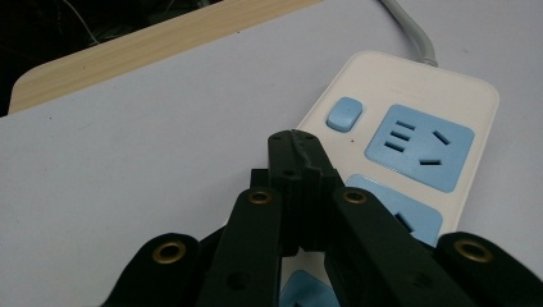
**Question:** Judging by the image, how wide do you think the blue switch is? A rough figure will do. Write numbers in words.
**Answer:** twelve millimetres

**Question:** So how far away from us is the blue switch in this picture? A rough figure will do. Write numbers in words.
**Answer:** one hundred twenty-three millimetres

